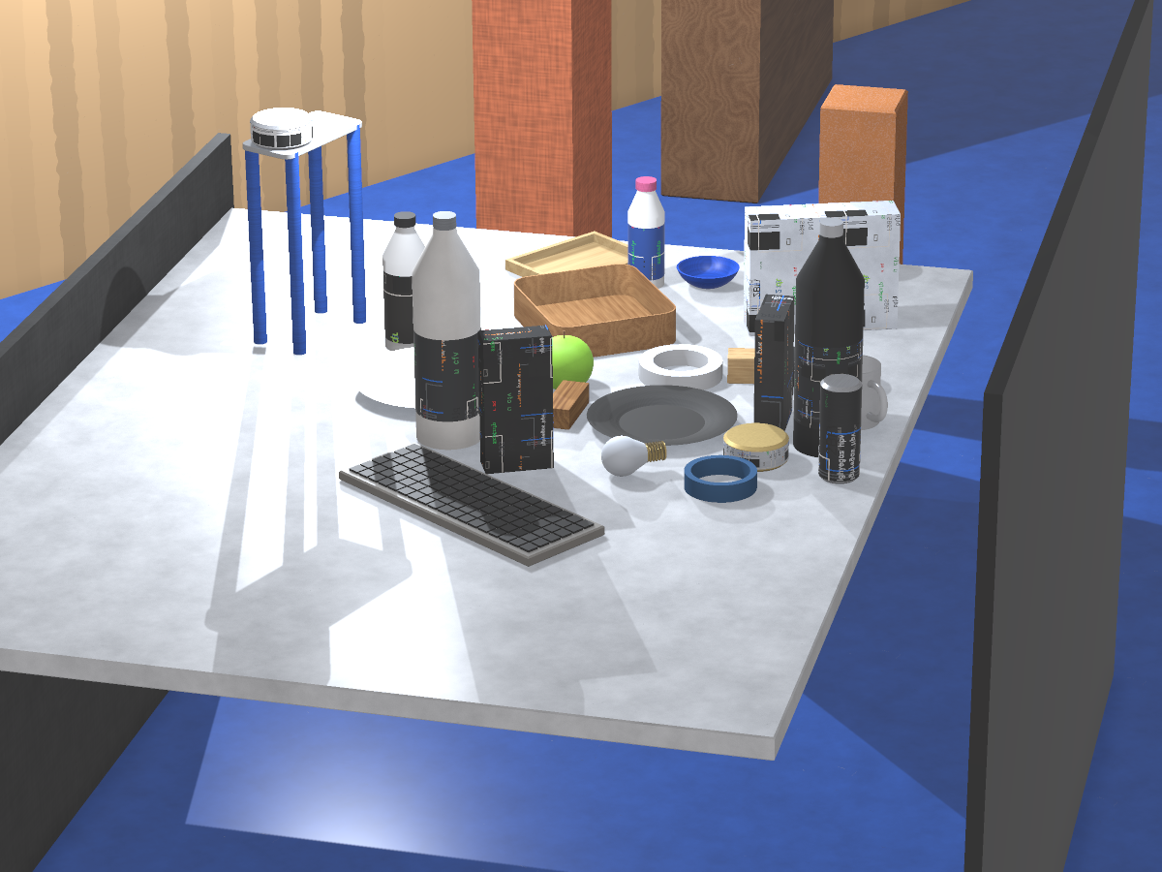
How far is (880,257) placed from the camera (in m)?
5.076

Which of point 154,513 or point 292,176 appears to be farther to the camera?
point 292,176

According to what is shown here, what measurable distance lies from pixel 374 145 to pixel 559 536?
124.50 inches

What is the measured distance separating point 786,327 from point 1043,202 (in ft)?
9.173

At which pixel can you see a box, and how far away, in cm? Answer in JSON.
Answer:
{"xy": [516, 399], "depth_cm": 465.0}

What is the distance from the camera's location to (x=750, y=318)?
200.52 inches

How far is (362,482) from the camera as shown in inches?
182.49

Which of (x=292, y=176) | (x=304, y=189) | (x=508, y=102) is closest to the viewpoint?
(x=292, y=176)

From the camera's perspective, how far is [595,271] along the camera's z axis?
5.215 meters

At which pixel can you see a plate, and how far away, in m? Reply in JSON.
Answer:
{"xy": [662, 414], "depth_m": 4.847}

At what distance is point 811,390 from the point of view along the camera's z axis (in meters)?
4.691

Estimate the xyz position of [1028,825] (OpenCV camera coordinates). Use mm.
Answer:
(554, 482, 4491)

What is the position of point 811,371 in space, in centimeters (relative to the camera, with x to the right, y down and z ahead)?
(29.8, -8.3, 468.0)

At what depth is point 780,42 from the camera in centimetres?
751.4

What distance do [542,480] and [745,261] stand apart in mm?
602

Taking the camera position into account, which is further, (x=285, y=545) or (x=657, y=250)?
(x=657, y=250)

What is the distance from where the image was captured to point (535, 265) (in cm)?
534.9

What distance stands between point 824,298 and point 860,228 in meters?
0.444

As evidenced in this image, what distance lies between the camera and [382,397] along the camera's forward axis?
192.19 inches
